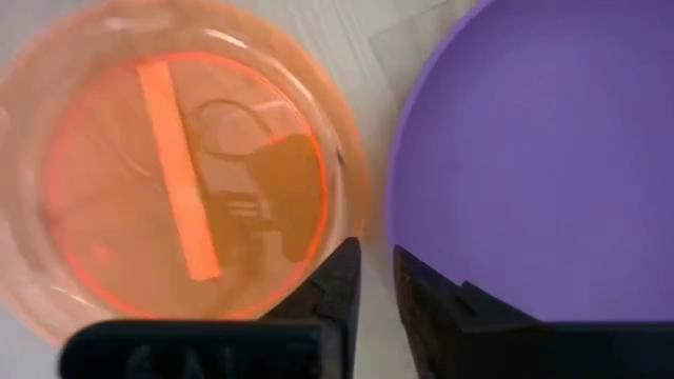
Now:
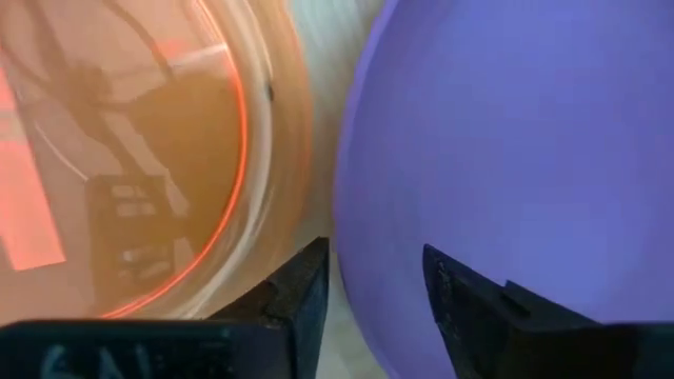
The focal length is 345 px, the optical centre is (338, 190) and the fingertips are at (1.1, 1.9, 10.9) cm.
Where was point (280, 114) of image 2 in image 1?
[347, 173]
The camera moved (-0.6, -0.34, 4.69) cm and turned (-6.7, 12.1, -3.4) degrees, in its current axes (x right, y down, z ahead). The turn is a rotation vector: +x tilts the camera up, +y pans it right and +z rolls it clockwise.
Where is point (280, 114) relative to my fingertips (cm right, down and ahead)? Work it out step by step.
In image 1: (347, 173)
Lens distortion: small, but the point shifts too little to triangulate reliably
Estimated depth ≈ 10.4 cm
Right of the camera = (x - centre x) · depth / focal length = (280 - 338) · 10.4 / 345 = -1.7 cm
Down from the camera = (y - centre y) · depth / focal length = (114 - 190) · 10.4 / 345 = -2.3 cm
Offset = (right, down, depth) - fingertips = (-1.7, -2.3, 10.4) - (1.1, 1.9, 10.9) = (-2.8, -4.2, -0.5) cm
Is that point where the fingertips would close? no
